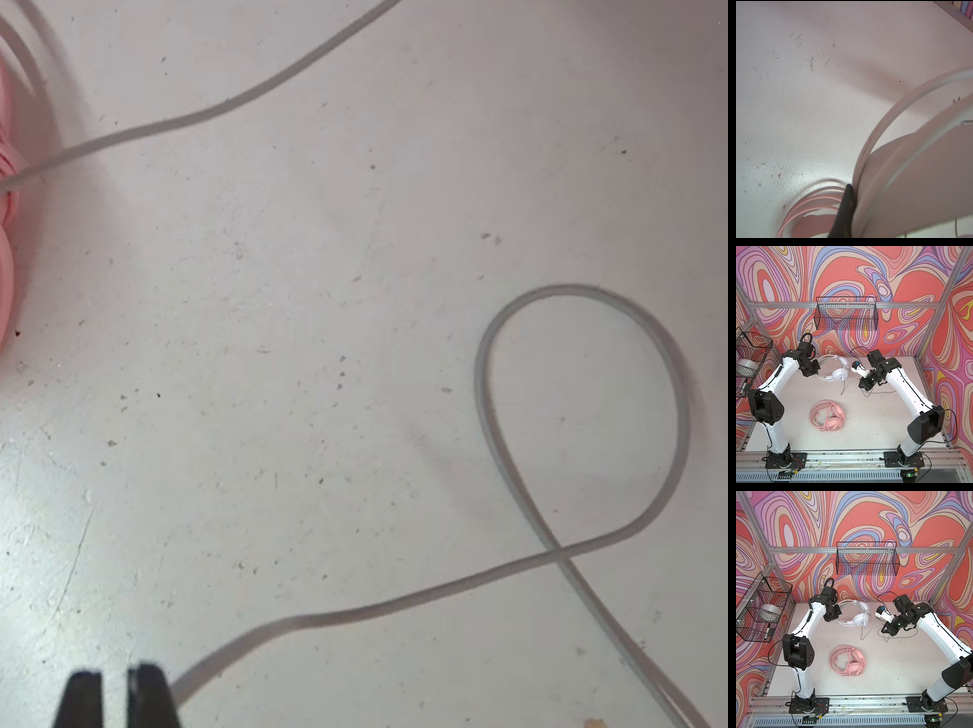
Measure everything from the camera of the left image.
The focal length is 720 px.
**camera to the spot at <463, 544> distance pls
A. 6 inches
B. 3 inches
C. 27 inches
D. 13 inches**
D

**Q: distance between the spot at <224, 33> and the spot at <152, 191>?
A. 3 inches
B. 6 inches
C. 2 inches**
A

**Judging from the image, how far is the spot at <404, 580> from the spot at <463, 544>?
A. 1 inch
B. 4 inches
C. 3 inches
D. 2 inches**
A

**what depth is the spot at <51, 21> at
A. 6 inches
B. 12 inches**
B

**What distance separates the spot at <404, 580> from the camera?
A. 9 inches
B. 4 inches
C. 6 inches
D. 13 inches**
D

